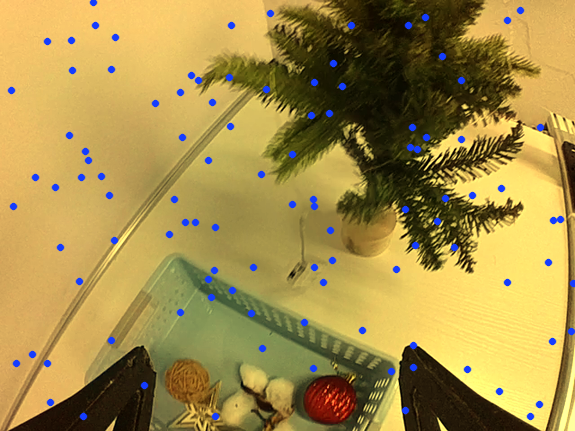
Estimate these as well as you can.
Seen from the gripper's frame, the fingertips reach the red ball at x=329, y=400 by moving 5.1 cm to the right, 20.1 cm down and 9.9 cm forward.
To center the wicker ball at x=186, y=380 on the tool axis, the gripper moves 10.6 cm to the left and 21.7 cm down.
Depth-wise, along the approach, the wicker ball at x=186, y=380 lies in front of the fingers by 12.9 cm.
